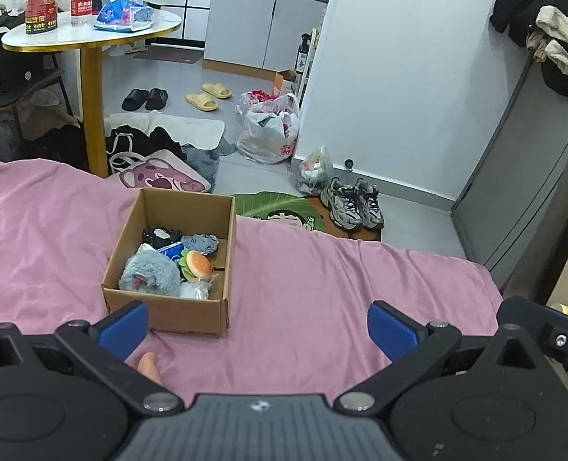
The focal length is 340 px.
Which of the pink bedsheet at (15,239) and the surface at (234,176) is at the greater distance from the camera? Answer in a sentence.
Given the pink bedsheet at (15,239) and the surface at (234,176), the farther one from the lens is the surface at (234,176).
From where the camera stands, is the surface at (302,28) or the grey plush toy at (150,277) closer? Answer in a sentence.
Between the surface at (302,28) and the grey plush toy at (150,277), the lens is nearest to the grey plush toy at (150,277).
Depth to the grey cabinet at (533,157), please. Answer in a sentence.
The grey cabinet at (533,157) lies at roughly 41.5 inches from the camera.
How much farther away does the surface at (286,80) sit than the open cardboard box at (168,311)? Answer in a sentence.
The front-to-back separation from the open cardboard box at (168,311) back to the surface at (286,80) is 54.6 inches.
At what distance from the camera does the round table at (91,34) appear? Answer in a sentence.
The round table at (91,34) is at a depth of 23.9 inches.
If I drew a straight line from the open cardboard box at (168,311) to the grey plush toy at (150,277), how long would it be? Answer in a sentence.
distance from the open cardboard box at (168,311) to the grey plush toy at (150,277) is roughly 1.9 inches
How far into the scene is the small burger toy at (198,264), counting from the camera? Answer in a sentence.
The small burger toy at (198,264) appears at a camera distance of 17.9 inches.
depth of the surface at (92,86)
Tell me briefly.
The scene depth at the surface at (92,86) is 33.6 inches.
